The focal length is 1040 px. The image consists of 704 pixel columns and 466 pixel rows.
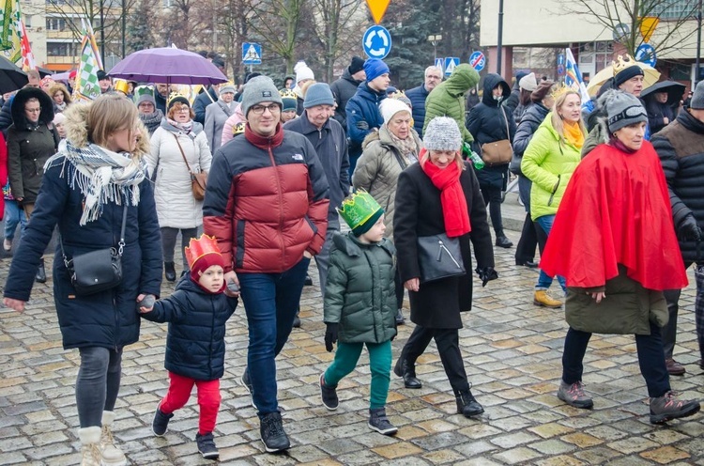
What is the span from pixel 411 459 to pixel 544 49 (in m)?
49.0

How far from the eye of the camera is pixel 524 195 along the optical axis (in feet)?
34.9

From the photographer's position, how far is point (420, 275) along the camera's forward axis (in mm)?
6340

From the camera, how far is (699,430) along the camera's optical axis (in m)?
6.04

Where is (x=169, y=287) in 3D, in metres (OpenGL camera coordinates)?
(-1.81, -0.54, -10.37)

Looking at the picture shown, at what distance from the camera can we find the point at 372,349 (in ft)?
20.0

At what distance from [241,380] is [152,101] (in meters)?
6.10

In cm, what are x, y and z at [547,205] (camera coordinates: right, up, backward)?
(174, 25, -927)

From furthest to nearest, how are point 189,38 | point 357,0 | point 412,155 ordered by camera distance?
point 189,38
point 357,0
point 412,155

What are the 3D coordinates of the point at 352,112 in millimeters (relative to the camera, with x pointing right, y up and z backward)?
(5, 1188, -10281)

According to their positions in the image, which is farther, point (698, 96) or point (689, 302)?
point (689, 302)

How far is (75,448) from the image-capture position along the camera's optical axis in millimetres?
5730

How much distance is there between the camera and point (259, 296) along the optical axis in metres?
5.80

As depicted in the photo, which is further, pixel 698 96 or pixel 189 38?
pixel 189 38

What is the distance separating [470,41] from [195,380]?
56752 millimetres

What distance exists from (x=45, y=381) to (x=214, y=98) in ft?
41.0

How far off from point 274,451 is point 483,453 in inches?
44.7

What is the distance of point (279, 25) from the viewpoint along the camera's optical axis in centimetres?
4747

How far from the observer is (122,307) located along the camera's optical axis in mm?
5348

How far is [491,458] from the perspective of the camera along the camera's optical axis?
5.58 meters

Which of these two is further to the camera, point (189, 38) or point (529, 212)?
point (189, 38)

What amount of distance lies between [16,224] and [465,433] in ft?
22.8

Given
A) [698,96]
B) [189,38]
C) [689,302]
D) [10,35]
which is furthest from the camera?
[189,38]
